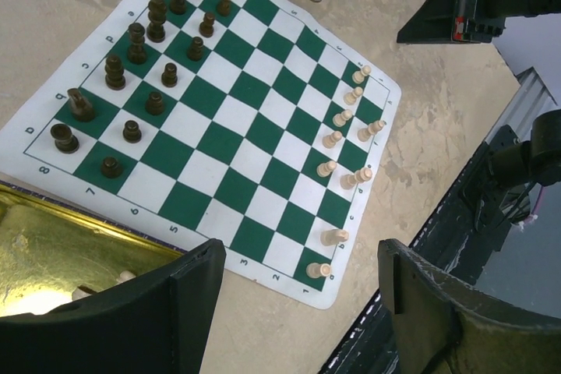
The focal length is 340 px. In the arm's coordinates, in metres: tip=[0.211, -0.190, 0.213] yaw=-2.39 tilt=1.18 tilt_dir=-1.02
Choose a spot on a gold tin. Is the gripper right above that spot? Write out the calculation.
Gold tin: at (57, 249)
Spot straight below the gripper: (220, 272)
Gap right in the picture ≈ -0.129 m
Gap up in the picture ≈ 0.011 m
Picture right, in the arm's axes = (cos(yaw), sin(yaw)) = (cos(-2.39), sin(-2.39)) = (-0.731, -0.683)
Picture up, in the arm's axes = (-sin(yaw), cos(yaw)) = (0.683, -0.731)
Move = gap right × picture right + gap up × picture up = -0.129 × (-0.731, -0.683) + 0.011 × (0.683, -0.731) = (0.102, 0.080) m
New position = tip + move = (0.211, -0.190) + (0.102, 0.080) = (0.313, -0.110) m
Distance to move = √(0.102² + 0.080²) = 0.130 m
Lined up (within 0.02 m)? 0.130 ≥ 0.02, so no
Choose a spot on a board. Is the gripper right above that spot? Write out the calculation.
Board: at (220, 181)
Spot straight below the gripper: (220, 272)
Gap right in the picture ≈ -0.009 m
Gap up in the picture ≈ 0.088 m
Picture right, in the arm's axes = (cos(yaw), sin(yaw)) = (cos(-2.39), sin(-2.39)) = (-0.731, -0.683)
Picture up, in the arm's axes = (-sin(yaw), cos(yaw)) = (0.683, -0.731)
Move = gap right × picture right + gap up × picture up = -0.009 × (-0.731, -0.683) + 0.088 × (0.683, -0.731) = (0.067, -0.058) m
New position = tip + move = (0.211, -0.190) + (0.067, -0.058) = (0.278, -0.248) m
Distance to move = √(0.067² + (-0.058)²) = 0.089 m
Lined up (within 0.02 m)? 0.089 ≥ 0.02, so no
